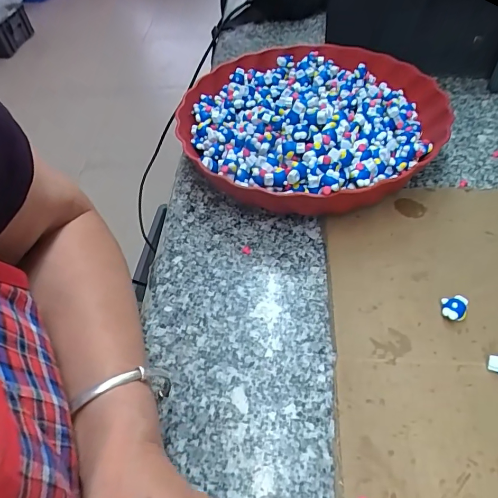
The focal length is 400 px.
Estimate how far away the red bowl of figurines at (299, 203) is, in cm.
39.3
